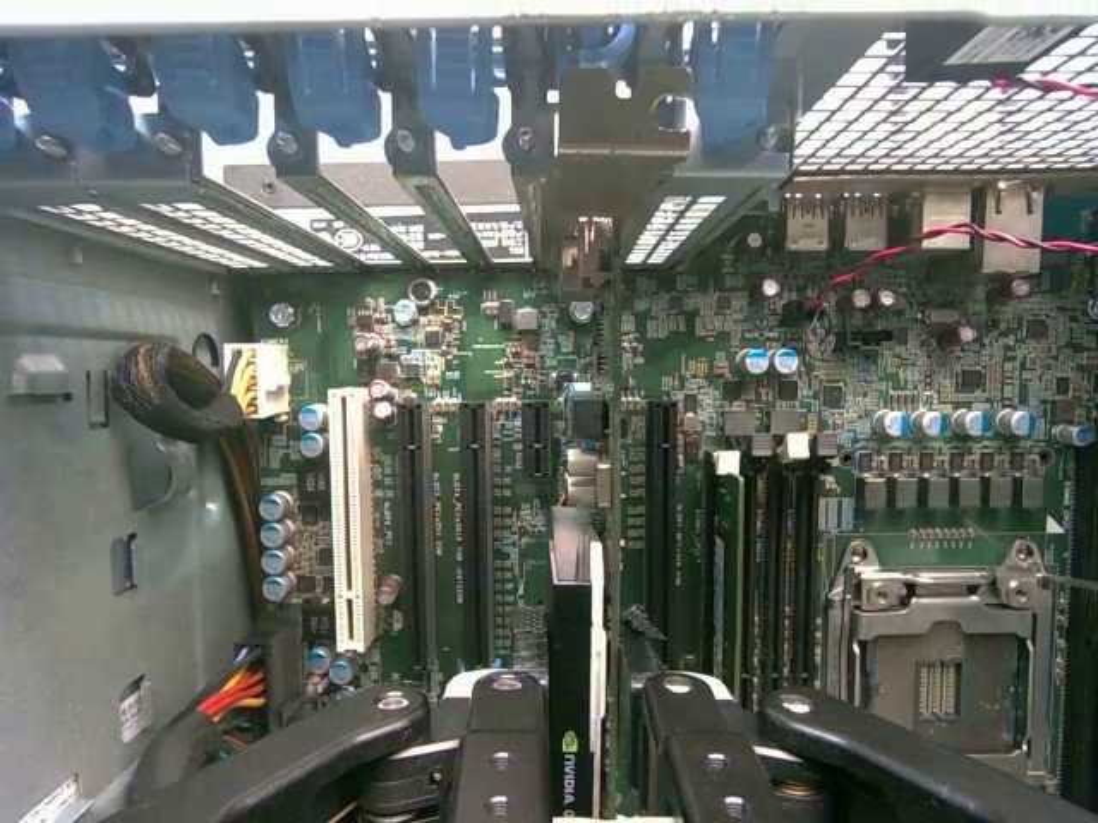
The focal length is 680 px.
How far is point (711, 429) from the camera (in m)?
0.23
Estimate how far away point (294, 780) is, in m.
0.08
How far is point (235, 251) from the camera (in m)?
0.18
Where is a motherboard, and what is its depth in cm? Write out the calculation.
Pixel: (826, 479)
Edges: (265, 487), (1073, 506)
Span in pixels = √((1073 - 265)² + (506 - 487)²) = 808 px
Physical span ≈ 27.3 cm
Depth = focal length · physical span / span in pixels = 680 · 27.3 / 808 = 23.0 cm
